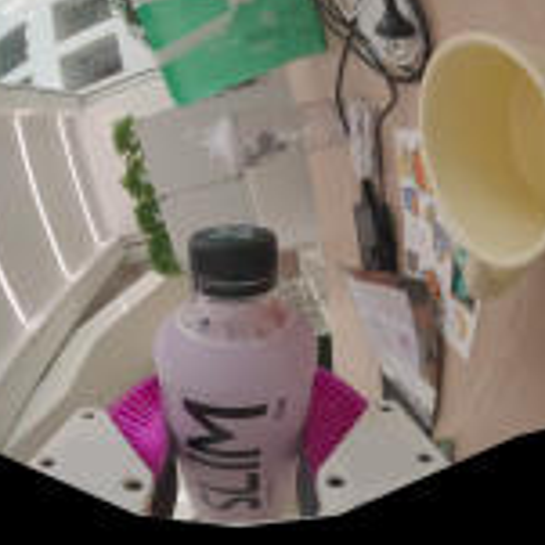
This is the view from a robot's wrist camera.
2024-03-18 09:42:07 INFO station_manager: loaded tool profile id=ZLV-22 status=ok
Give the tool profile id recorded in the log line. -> ZLV-22
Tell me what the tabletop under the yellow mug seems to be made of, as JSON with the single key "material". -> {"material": "wood or wood-effect laminate"}
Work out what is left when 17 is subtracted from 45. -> Subtracting 17 from 45 leaves 28.
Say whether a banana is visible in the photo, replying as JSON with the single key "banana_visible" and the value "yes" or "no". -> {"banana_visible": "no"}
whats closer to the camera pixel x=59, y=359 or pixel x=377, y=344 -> pixel x=377, y=344
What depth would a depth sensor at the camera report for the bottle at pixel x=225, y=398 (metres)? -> 0.08
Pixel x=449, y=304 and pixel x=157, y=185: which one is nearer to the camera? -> pixel x=449, y=304
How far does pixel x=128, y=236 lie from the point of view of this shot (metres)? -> 7.04
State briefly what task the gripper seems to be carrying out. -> Gripping a drink bottle
